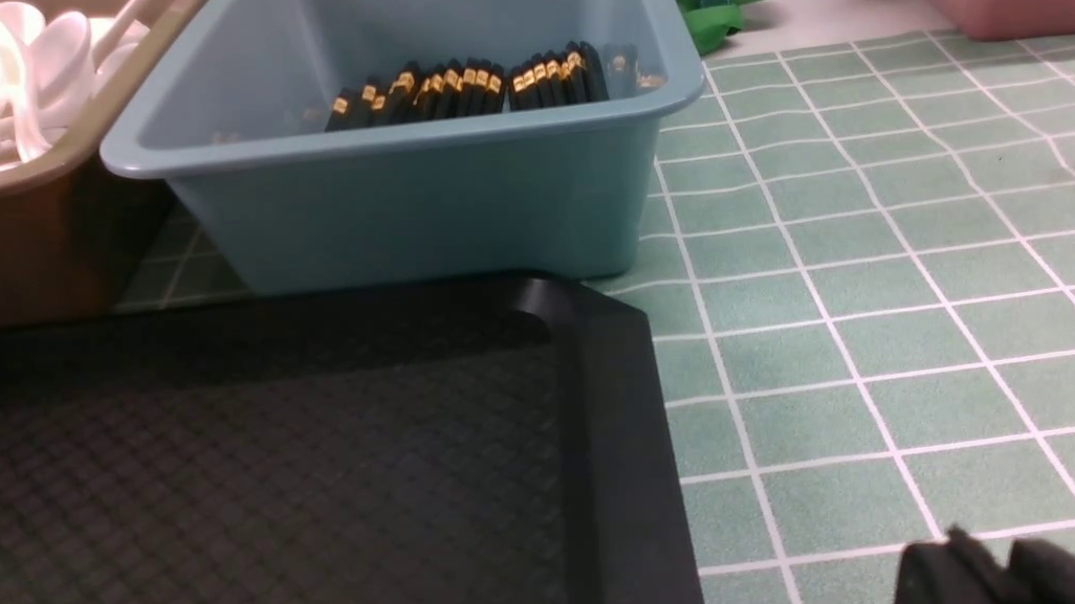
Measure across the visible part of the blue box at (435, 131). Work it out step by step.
True size ≈ 20.8 cm
Edge pixels: (109, 131), (657, 131)
Size in pixels = 657 − 109 = 548 px
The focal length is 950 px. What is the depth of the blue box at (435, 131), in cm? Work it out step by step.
Depth = focal length × true size ÷ size in pixels = 950 × 20.8 ÷ 548 = 36.1 cm
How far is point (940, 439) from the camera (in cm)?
31.1
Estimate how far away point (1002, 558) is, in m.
0.272
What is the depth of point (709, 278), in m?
0.397
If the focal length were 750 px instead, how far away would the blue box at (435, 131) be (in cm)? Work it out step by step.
Depth = focal length × true size ÷ size in pixels = 750 × 20.8 ÷ 548 = 28.5 cm
